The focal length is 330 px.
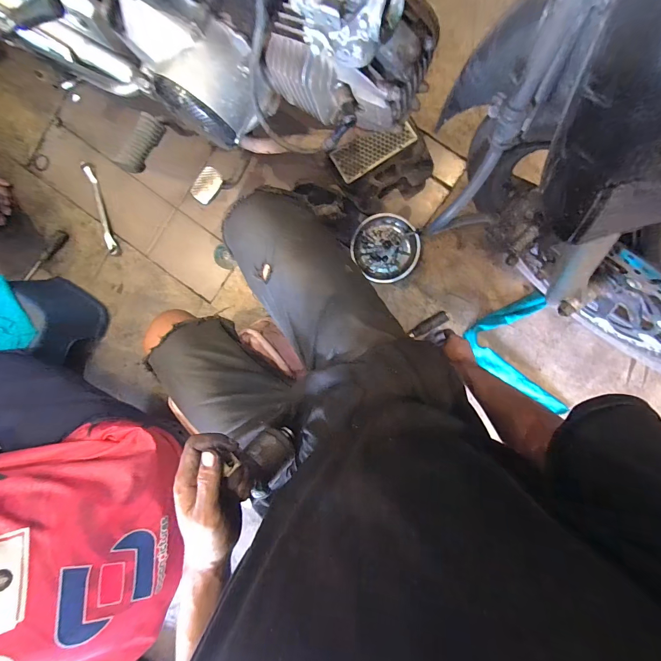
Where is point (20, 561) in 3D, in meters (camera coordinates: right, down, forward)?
(-0.391, 0.292, 0.414)

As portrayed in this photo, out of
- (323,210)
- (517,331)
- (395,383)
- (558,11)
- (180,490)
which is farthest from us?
(517,331)

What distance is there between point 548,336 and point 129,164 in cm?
88.1

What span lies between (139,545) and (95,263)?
686 millimetres

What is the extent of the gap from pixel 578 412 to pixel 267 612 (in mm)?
284

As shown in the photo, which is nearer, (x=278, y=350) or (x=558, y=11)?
(x=558, y=11)

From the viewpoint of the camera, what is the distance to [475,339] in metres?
0.73

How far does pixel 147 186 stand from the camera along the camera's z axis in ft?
2.75

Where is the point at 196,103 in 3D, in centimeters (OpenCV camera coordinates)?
(-17.6, -29.8, 43.0)

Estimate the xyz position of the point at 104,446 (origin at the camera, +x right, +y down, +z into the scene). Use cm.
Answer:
(-37.2, 19.1, 53.8)

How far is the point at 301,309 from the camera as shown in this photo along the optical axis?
44.6 cm

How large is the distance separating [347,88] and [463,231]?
0.44m

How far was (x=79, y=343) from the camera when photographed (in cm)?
83.6

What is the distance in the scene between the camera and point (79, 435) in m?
0.55

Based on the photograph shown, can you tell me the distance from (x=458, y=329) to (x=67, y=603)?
818 mm

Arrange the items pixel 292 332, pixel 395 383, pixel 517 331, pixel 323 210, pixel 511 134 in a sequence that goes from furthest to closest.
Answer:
pixel 517 331
pixel 323 210
pixel 292 332
pixel 395 383
pixel 511 134

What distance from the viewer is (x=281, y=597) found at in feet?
0.72

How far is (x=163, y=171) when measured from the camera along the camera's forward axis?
2.791ft

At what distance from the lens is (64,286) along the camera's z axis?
82.4 cm

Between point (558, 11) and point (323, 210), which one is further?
point (323, 210)

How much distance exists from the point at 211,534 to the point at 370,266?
0.61 meters

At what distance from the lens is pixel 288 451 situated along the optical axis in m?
0.46

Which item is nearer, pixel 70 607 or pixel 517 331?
pixel 70 607
